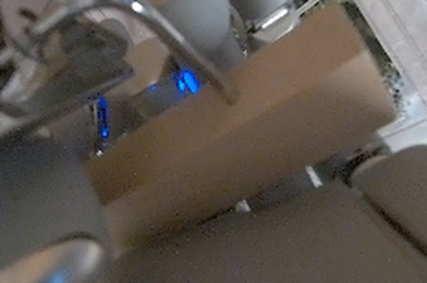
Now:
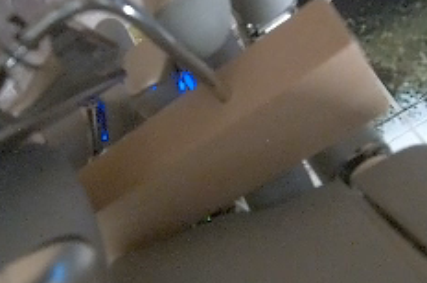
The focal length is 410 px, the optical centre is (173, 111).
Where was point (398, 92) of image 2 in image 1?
out of view
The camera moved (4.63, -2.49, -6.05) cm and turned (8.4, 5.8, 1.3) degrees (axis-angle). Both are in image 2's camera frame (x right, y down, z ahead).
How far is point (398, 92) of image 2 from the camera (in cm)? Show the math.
In image 1: out of view, so can't triangulate
Depth ≈ 35.7 cm
